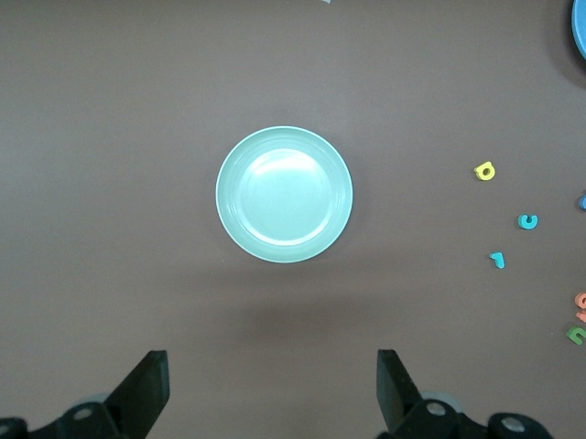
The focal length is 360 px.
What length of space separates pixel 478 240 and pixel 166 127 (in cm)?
50.2

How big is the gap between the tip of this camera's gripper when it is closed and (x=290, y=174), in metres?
0.387

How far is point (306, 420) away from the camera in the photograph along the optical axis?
572 mm

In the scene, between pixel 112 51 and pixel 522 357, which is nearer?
pixel 112 51

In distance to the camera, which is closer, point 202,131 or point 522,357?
point 202,131

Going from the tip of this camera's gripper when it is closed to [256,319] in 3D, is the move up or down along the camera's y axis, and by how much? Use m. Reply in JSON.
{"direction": "down", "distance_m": 0.088}

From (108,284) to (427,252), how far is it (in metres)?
0.496

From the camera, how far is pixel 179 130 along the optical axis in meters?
0.526

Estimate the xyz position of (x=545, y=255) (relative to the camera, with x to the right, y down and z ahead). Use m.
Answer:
(0.385, 0.050, 0.543)

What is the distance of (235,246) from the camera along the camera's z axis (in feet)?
1.783

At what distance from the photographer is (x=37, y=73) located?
0.518m

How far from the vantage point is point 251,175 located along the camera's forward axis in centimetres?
52.5

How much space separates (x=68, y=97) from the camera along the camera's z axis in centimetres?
52.2

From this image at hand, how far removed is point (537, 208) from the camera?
0.536 m

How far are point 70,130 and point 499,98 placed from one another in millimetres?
640

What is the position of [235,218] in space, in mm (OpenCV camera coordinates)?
(-88, -8, 523)

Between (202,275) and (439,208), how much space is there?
375 mm

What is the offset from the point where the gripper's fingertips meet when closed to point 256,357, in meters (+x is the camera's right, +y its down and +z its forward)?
(-0.052, 0.150, 0.397)

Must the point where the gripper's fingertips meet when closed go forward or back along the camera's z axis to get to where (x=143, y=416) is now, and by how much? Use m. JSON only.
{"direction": "back", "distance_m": 0.036}

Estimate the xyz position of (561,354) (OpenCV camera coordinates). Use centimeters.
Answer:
(42.3, 20.8, 55.9)

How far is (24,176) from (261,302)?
1.339ft

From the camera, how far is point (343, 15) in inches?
20.00

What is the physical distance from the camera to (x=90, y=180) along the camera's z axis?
1.752 feet

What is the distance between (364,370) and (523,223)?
13.10 inches
